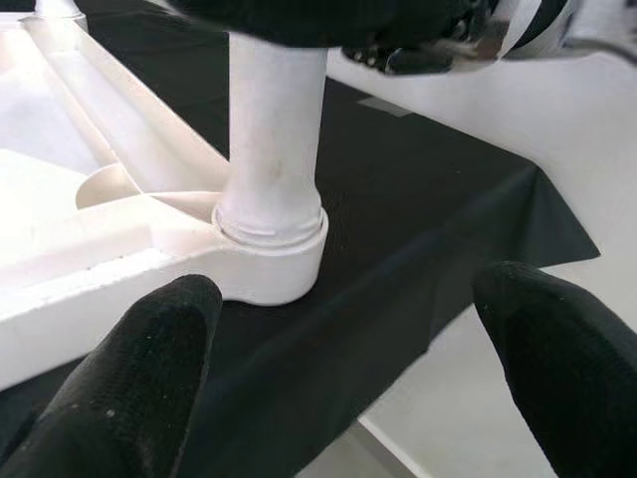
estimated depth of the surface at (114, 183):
211 millimeters
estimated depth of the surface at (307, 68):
150 millimeters
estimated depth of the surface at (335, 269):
237 millimeters
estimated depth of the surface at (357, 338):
244 millimeters
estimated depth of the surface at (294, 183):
175 millimeters
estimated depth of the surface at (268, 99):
155 millimeters
